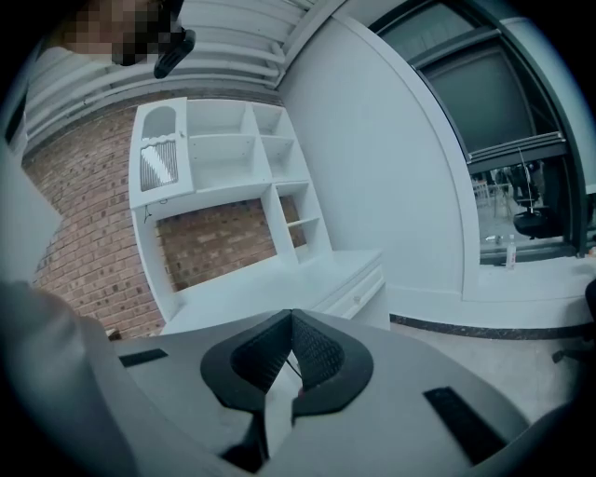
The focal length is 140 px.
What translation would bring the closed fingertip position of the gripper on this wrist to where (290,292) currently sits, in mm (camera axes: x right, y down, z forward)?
(-19, 141, 379)

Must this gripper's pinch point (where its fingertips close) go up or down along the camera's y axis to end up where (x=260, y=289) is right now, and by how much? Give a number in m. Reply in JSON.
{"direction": "down", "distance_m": 0.170}

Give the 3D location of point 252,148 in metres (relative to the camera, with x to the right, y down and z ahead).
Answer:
(-0.279, -0.562, 0.772)

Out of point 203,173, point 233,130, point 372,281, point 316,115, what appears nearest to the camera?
point 372,281

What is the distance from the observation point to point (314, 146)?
3.502ft

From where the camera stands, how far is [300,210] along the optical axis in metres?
1.013

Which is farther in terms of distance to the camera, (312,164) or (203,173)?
(312,164)

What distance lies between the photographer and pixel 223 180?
31.34 inches

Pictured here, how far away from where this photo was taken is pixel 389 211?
784 millimetres

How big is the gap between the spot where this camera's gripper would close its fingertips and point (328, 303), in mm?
356

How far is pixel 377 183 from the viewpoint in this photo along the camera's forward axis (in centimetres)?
79.2

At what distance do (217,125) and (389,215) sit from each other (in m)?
1.327

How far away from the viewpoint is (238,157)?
84.7 cm

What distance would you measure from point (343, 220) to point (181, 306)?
1.180 m

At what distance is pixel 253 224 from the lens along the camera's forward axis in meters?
0.958

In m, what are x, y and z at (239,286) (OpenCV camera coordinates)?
(-0.296, 0.248, 0.671)

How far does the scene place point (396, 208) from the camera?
2.452 feet

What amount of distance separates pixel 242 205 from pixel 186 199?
16.00 inches

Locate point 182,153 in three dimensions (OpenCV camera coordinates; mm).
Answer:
(-529, -390, 478)

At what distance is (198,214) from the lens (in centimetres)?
76.7

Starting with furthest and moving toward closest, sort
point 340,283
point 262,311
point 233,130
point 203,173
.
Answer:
1. point 233,130
2. point 203,173
3. point 340,283
4. point 262,311

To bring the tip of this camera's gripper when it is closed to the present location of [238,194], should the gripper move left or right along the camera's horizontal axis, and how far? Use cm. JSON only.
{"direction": "left", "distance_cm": 32.6}

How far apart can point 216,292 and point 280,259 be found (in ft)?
1.423

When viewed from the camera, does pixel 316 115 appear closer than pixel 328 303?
No

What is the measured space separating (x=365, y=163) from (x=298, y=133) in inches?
29.41

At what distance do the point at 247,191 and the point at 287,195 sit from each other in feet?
1.081

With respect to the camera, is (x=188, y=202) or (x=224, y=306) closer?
(x=224, y=306)
